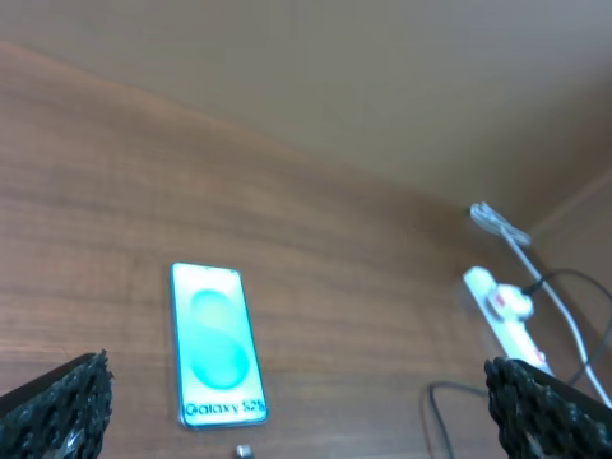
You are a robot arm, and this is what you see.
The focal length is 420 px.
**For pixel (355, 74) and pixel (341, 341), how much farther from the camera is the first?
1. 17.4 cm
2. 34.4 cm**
1.

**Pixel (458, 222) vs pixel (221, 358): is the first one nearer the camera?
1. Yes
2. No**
2.

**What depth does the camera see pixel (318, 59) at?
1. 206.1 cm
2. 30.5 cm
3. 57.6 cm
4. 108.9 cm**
3.

